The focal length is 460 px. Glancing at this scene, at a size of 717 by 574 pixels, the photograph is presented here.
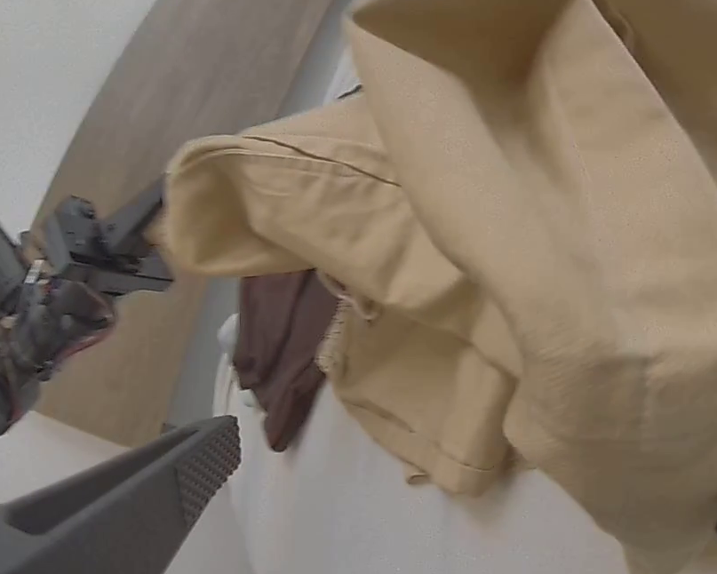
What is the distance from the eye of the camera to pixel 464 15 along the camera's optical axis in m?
0.100

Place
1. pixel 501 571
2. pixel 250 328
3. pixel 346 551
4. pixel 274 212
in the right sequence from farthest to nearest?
pixel 250 328 > pixel 346 551 > pixel 274 212 > pixel 501 571

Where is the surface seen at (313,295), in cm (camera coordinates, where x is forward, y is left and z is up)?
(47.9, 4.6, -0.9)

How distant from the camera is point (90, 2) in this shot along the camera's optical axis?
0.962m

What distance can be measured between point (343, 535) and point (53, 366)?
25.1 cm

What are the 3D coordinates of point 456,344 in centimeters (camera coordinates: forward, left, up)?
(23.4, -4.9, -3.0)

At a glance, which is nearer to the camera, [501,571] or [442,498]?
[501,571]

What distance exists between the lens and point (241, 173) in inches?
10.51

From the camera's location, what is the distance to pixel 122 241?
319 mm

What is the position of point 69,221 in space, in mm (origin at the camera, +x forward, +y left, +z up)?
(320, 215, 39)

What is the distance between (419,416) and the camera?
250mm

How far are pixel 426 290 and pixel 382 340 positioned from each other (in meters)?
0.112

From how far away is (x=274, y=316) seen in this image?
0.522 meters

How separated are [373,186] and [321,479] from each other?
9.79 inches

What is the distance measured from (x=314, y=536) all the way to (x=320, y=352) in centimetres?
15.5

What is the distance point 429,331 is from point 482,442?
3.50 inches

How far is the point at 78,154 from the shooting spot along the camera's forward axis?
0.913 meters

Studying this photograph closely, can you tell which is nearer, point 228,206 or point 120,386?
point 228,206

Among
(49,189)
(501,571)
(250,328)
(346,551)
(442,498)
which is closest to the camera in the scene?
(501,571)

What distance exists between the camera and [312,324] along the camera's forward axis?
0.467 metres

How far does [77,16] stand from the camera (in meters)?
0.954

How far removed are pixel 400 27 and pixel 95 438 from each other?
3.516 feet

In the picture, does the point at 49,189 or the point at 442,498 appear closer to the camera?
the point at 442,498
